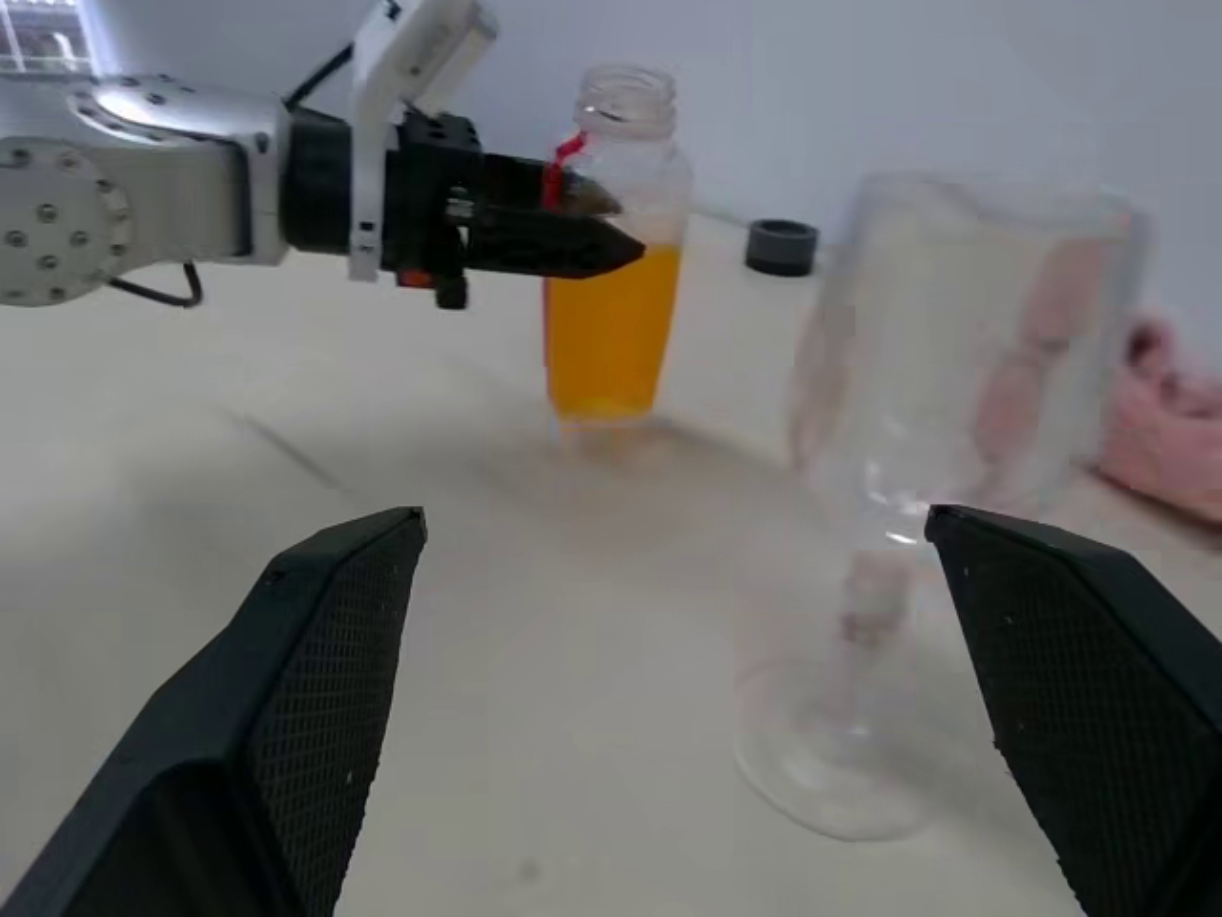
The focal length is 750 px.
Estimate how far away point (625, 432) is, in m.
0.40
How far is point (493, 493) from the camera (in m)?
0.35
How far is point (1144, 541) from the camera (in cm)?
35.3
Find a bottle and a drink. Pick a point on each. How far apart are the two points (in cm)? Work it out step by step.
Bottle: pixel (579, 319), depth ≈ 34.8 cm
Drink: pixel (600, 381), depth ≈ 36.7 cm
Gap in the image plane ≈ 2.8 cm
Depth gap = 36.7 - 34.8 = 1.9 cm
Total distance = sqrt(gap in the image plane^2 + depth gap^2) = sqrt(2.8^2 + 1.9^2) = 3.4 cm
